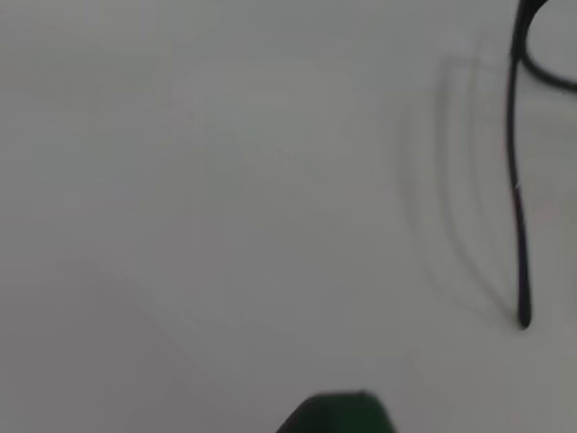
- What's the distance to the point at (116,192) from the camera position?
- 35.8 centimeters
- Range to the point at (52,278)?
- 32.9 centimeters
- is the camera less than 20 centimeters away from the point at (167,166)
Write 1 for yes and 0 for no.
- 0
- If I'm looking through this camera, how far away is the point at (71,27)?
- 41.0 centimeters
- If you measured straight from the point at (116,192) to the point at (167,166) with a ruler, what would you get?
- 2.4 centimeters
- What distance separates the point at (366,171) from the camera?
- 38.9 centimeters
- Depth of the point at (225,311) from the viewer?
- 33.4 centimeters
- Is the point at (281,194) less than 20 centimeters out from the lens? Write 1 for yes and 0 for no.
- 0
